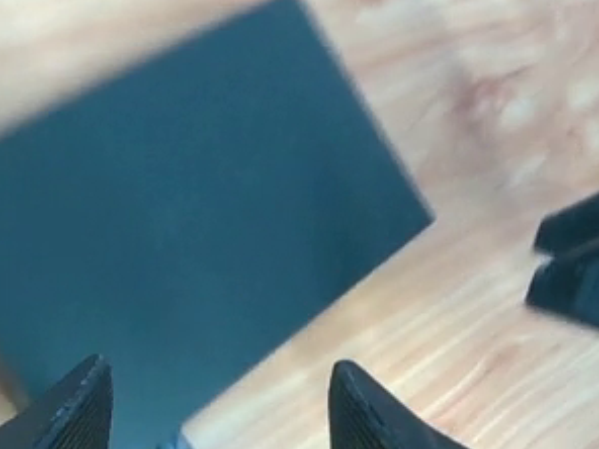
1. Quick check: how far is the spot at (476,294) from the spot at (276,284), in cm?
Best guess: 11.4 centimeters.
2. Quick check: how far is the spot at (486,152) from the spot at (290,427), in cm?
Best guess: 15.8 centimeters.
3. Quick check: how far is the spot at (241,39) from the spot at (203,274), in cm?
Best guess: 8.3 centimeters.
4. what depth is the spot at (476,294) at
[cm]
Estimated at 33.3 centimeters.
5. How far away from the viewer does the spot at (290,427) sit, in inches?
About 10.6 inches.
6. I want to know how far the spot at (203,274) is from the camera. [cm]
It's roughly 23.9 centimeters from the lens.
